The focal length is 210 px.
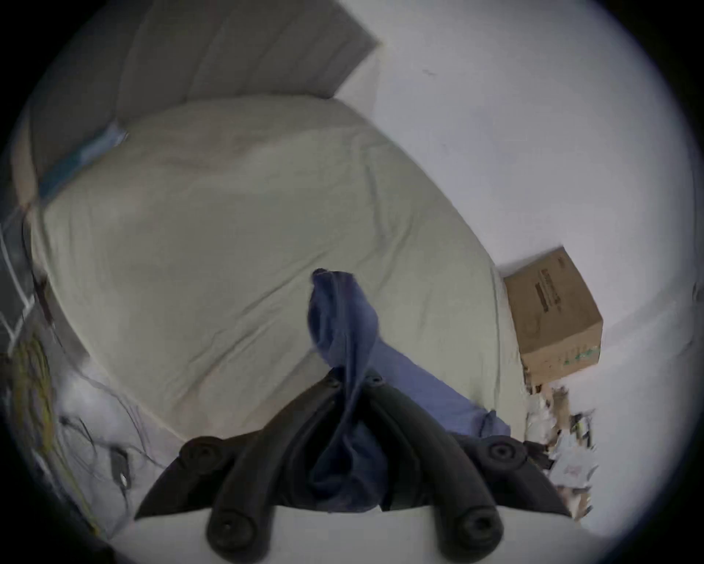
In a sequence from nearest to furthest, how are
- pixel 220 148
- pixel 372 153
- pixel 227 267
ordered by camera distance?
pixel 227 267 → pixel 220 148 → pixel 372 153

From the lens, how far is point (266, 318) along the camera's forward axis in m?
0.194

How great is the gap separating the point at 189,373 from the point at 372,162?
0.614 meters

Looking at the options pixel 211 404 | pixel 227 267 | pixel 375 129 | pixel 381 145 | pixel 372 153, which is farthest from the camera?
pixel 375 129

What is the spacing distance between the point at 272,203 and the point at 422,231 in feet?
1.252

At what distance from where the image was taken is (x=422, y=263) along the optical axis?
1.390 feet

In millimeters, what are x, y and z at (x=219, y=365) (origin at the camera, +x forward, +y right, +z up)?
(149, -115, -72)

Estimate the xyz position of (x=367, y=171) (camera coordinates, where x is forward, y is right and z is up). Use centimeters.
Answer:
(47.5, 3.7, 28.0)

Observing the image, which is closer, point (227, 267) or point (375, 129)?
point (227, 267)

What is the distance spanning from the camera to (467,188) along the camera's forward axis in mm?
913

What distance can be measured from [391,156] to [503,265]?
1.020 meters

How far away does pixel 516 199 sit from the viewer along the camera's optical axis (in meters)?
0.839

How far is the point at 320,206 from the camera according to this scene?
0.311m

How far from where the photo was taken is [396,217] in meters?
0.446

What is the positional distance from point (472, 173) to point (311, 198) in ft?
3.150

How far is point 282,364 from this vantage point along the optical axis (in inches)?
7.25

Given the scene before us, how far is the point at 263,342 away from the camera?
7.18 inches

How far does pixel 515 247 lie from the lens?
1021 millimetres

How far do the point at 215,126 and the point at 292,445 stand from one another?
44.0 centimetres

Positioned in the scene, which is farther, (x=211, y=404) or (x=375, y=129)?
(x=375, y=129)

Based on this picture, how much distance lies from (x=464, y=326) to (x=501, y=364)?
0.264 metres

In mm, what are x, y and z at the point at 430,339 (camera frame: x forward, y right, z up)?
(329, 132, -96)

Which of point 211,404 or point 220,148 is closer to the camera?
point 211,404
